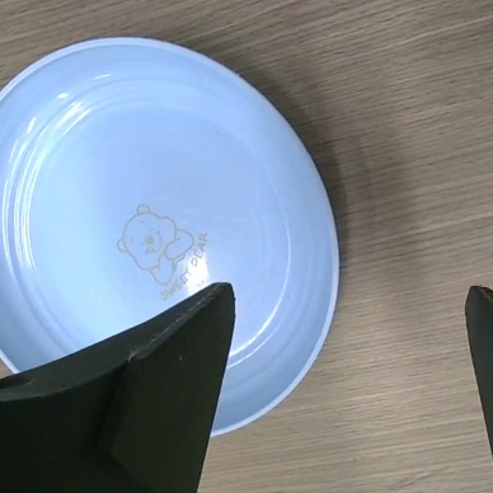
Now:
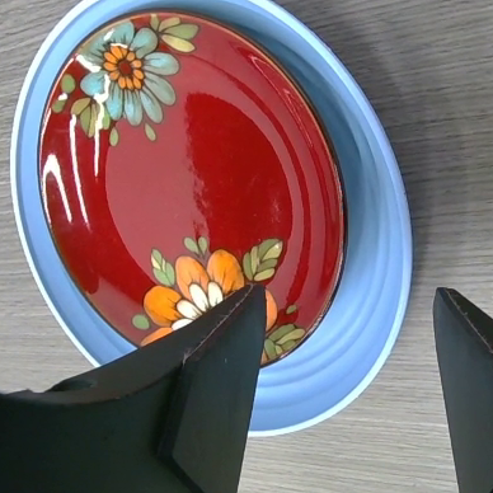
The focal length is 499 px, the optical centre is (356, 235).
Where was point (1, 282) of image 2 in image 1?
out of view
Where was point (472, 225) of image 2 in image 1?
[368, 219]
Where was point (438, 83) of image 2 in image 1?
[327, 113]
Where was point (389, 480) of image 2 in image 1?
[332, 461]
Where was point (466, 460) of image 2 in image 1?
on the gripper
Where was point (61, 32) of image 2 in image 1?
out of view
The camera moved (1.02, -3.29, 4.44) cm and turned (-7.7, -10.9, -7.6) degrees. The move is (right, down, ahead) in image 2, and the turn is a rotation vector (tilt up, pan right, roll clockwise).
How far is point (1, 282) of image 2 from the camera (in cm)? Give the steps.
Same point in image 1: out of view, so can't triangulate
Depth by eye ≈ 30.2 cm
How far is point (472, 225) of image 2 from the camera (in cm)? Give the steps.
Same point in image 1: (368, 219)
Lens distortion: small
Without the rotation = (368, 219) rotated by (7.7, 10.9, 7.6) degrees = (472, 158)
Shift in y = 158 − 225 = -67 px
Pixels from centre = 158 − 235 = -77 px
Depth = (focal length × move down − pixels from centre × move ahead) ÷ shift = (499 × (-3.29) − (-77) × 4.44) ÷ (-67) = (-1641.71 − (-341.88)) ÷ (-67) = -1299.83 ÷ (-67) = 19.4 cm
